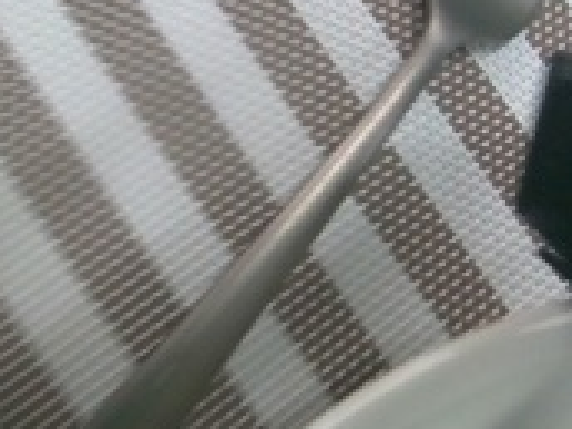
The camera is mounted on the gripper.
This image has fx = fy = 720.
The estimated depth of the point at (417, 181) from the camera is 5.0 inches.
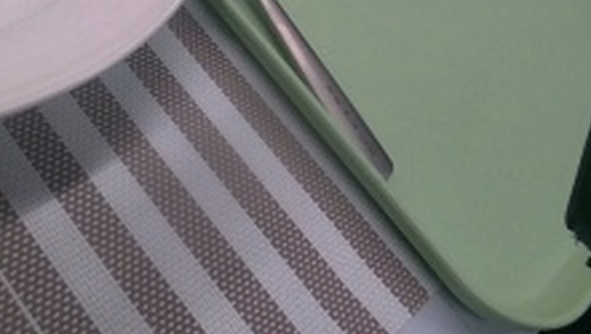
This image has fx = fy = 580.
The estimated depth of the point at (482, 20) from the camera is 10.8 inches.
